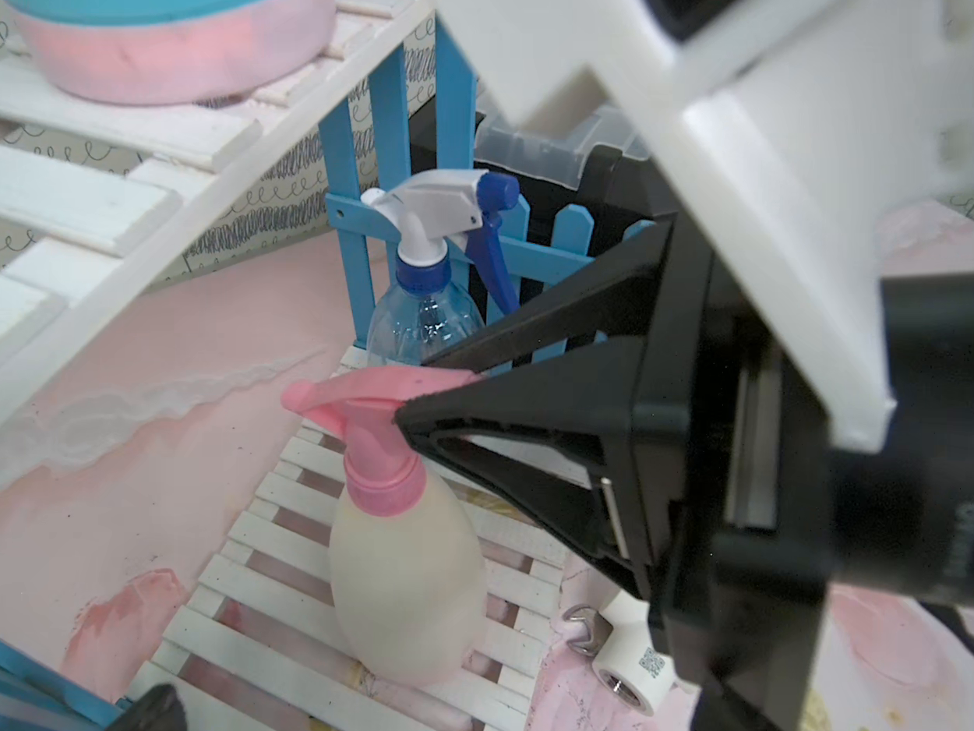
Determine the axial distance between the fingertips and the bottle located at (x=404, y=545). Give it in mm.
99
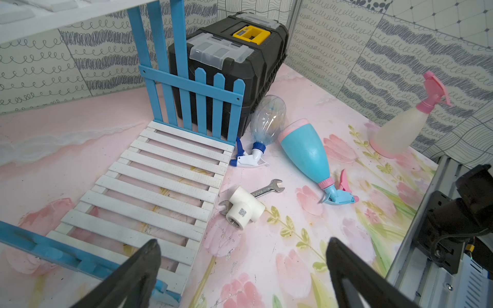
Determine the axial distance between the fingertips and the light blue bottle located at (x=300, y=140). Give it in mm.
291
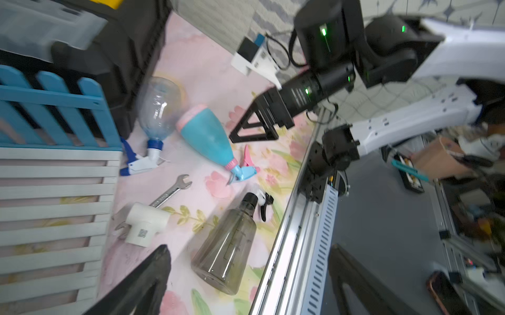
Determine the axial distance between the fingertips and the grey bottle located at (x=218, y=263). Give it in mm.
110
